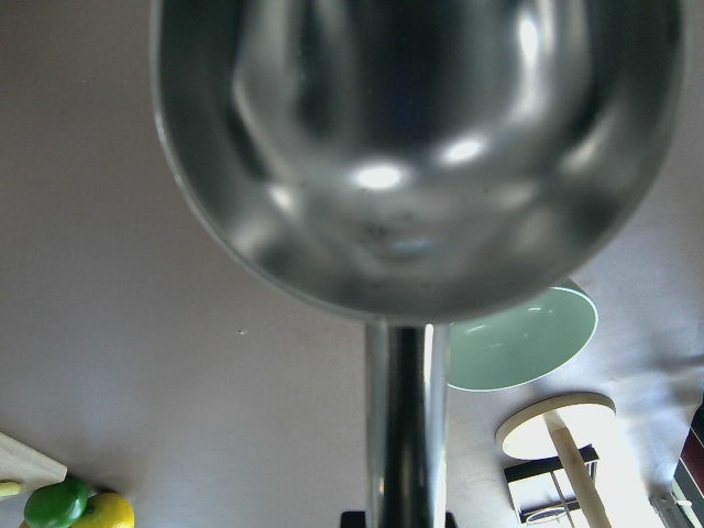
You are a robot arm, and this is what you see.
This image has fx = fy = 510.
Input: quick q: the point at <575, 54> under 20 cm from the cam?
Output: Yes
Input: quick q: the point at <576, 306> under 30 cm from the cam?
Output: No
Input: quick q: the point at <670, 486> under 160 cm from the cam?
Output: Yes
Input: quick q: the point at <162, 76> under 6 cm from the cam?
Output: No
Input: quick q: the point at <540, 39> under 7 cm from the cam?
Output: No
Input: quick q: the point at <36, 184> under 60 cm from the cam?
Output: Yes
